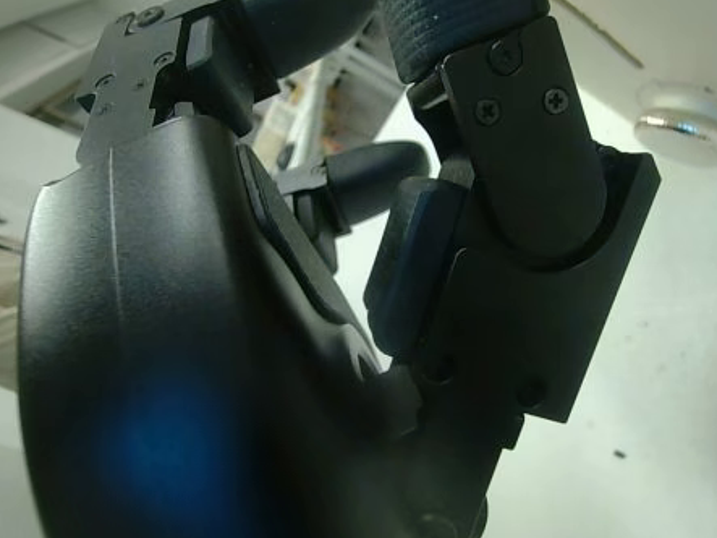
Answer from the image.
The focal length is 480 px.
Along the camera's viewing axis, the spot at pixel column 682, row 491 is 16.8 cm out.
The image puts the spot at pixel column 531, row 451 at a depth of 22.8 cm.
Depth comparison of the spot at pixel column 661, row 485 and the knob at pixel column 685, row 128: the farther is the spot at pixel column 661, row 485.
How much farther the spot at pixel column 518, row 519 is than the spot at pixel column 538, row 208 from the camera: 15.2 cm.
The distance of the knob at pixel column 685, row 128 from the spot at pixel column 538, row 208 is about 11.7 cm.
From where the picture was taken, the spot at pixel column 504, row 399 is about 7.8 cm away.
The distance between the camera and the spot at pixel column 581, row 428 comes out to 20.9 cm.
